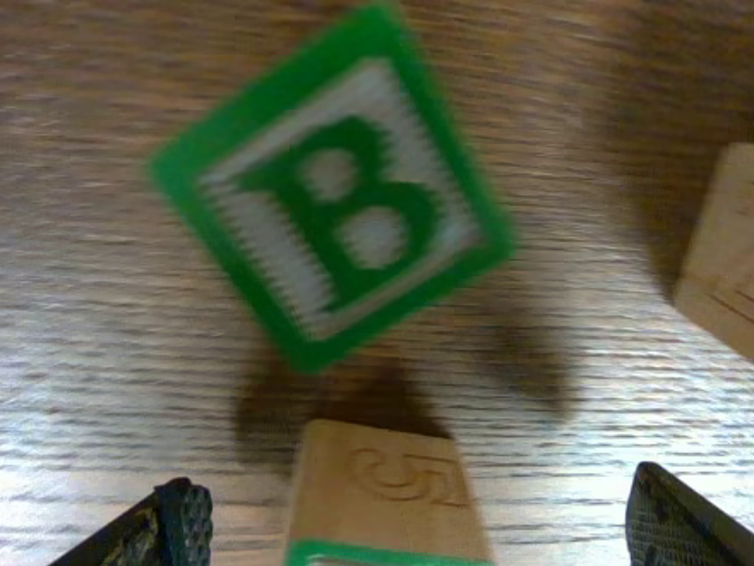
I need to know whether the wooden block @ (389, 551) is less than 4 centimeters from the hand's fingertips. Yes.
